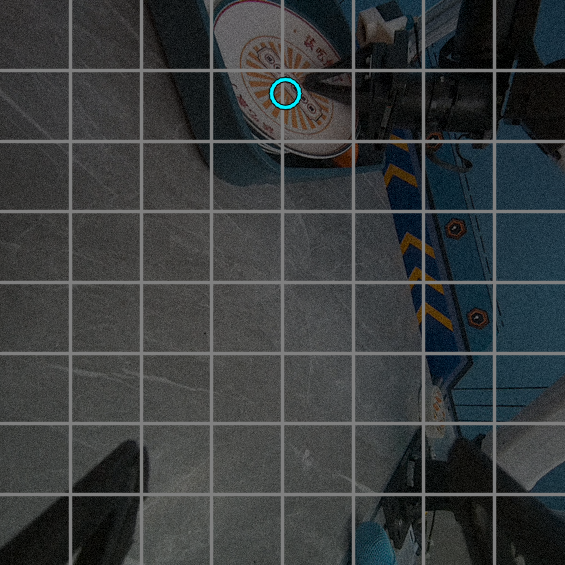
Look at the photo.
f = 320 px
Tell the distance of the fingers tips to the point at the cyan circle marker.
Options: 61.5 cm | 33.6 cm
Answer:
33.6 cm
